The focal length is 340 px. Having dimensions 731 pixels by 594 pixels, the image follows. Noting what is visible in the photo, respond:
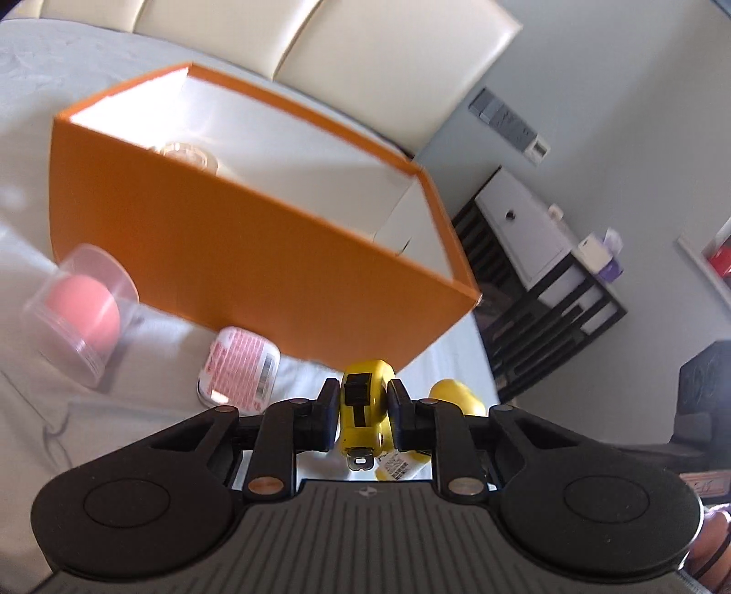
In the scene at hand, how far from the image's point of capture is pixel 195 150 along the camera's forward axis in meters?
0.308

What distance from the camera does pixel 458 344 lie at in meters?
0.404

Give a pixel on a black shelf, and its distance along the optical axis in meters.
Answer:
[548,297], 0.776 meters

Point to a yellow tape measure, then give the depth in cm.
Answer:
[364, 379], 14.3 cm

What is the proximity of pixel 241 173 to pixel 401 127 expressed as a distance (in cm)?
64.5

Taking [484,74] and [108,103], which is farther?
[484,74]

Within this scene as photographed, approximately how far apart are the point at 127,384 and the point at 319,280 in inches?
5.44

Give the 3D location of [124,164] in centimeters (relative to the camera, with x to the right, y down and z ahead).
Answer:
(-12.7, -7.4, 13.4)

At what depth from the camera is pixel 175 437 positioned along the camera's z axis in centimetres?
7.5

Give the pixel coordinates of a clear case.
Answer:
[87, 315]

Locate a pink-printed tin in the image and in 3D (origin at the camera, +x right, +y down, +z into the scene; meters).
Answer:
(240, 365), at (-0.081, 0.039, 0.206)

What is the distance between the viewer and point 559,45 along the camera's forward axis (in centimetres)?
69.9

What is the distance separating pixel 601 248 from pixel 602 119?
58.1cm

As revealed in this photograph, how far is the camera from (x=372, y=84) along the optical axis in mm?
754

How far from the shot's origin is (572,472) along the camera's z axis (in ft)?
0.187

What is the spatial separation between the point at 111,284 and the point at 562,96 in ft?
4.075

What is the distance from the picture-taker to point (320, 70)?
717mm

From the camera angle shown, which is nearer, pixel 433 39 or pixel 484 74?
pixel 433 39

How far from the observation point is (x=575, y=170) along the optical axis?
1019 millimetres

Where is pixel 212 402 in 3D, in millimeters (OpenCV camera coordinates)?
(-93, 59, 186)

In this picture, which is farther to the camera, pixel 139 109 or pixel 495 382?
pixel 495 382
